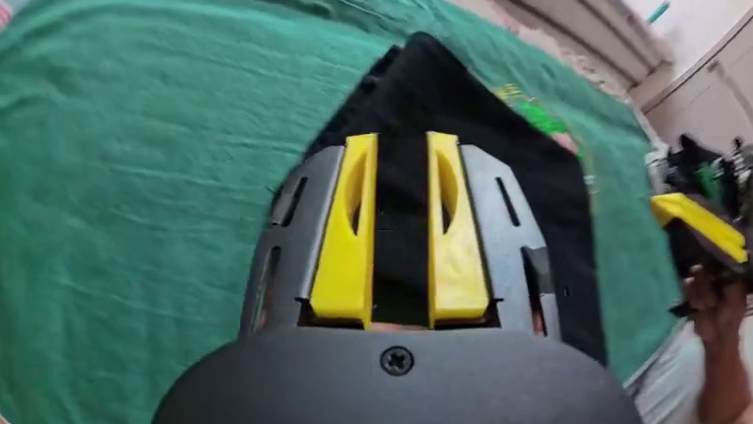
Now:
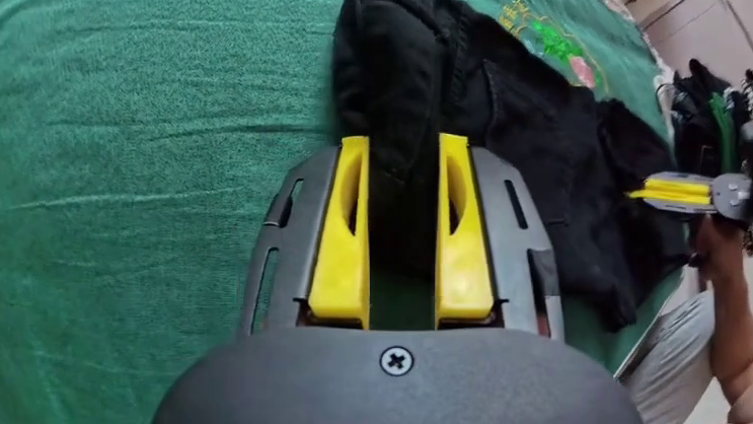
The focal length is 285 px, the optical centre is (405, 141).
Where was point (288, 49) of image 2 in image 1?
[323, 101]
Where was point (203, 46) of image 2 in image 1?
[263, 87]
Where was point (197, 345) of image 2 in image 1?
[216, 295]
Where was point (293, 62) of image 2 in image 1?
[325, 112]
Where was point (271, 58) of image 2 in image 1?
[311, 106]
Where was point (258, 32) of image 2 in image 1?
[304, 86]
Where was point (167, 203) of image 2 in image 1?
[221, 188]
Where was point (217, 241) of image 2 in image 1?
[253, 221]
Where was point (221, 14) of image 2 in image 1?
[277, 68]
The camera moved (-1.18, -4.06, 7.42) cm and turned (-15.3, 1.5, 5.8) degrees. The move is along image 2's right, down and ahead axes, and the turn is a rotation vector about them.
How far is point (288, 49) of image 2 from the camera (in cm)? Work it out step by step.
In image 1: (323, 101)
Lens distortion: too large to triangulate
Depth ≈ 21.8 cm
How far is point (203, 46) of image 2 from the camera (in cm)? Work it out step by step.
In image 1: (263, 87)
Lens distortion: too large to triangulate
Depth ≈ 18.6 cm
